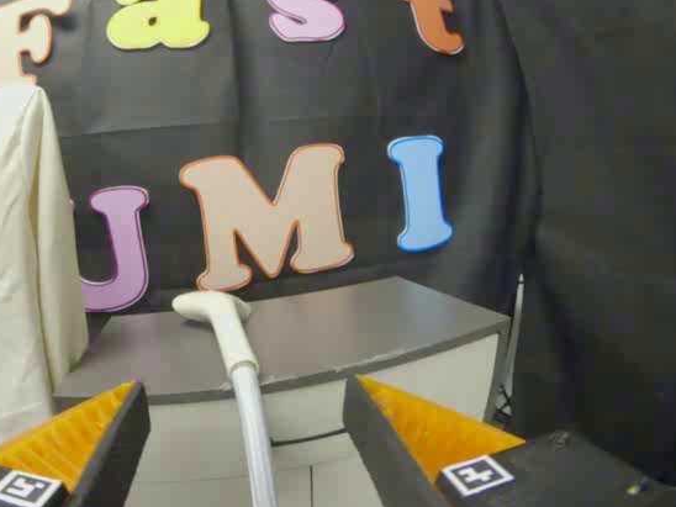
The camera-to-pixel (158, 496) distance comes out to 343 mm.
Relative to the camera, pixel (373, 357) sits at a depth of 427 mm.
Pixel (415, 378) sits 430 mm from the camera.
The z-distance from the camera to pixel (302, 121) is 830 mm.
